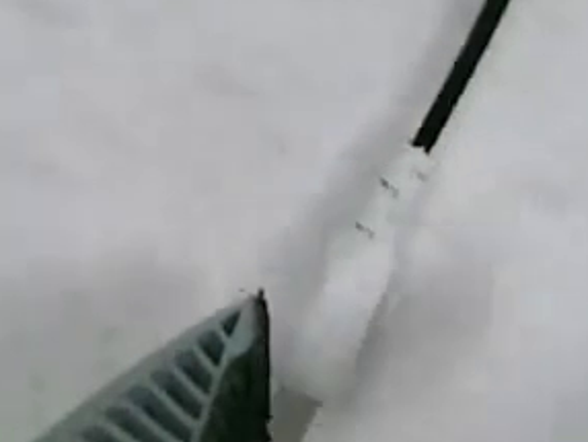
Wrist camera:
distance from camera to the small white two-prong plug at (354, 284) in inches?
6 in
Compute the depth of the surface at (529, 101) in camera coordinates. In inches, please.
6 in
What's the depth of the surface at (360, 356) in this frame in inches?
6 in
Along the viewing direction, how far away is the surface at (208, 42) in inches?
6 in
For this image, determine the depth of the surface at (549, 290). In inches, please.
6 in
